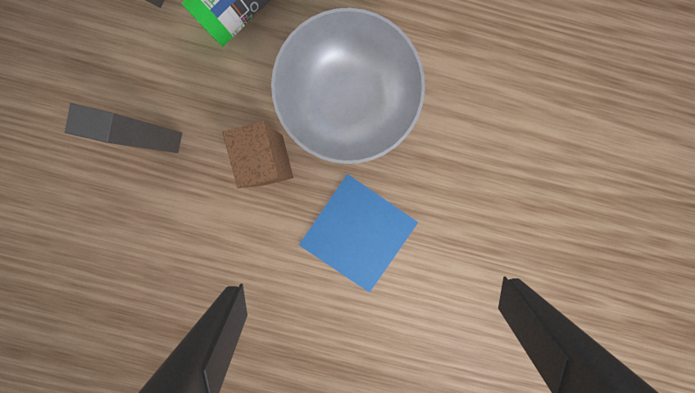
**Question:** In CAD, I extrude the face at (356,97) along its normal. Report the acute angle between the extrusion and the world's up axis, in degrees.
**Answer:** 0 degrees

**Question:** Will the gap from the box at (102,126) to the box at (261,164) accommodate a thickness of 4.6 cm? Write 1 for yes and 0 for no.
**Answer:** 1

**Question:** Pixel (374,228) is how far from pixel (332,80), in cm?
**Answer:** 16.5 cm

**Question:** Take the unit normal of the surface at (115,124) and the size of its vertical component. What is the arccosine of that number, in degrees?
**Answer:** 89 degrees

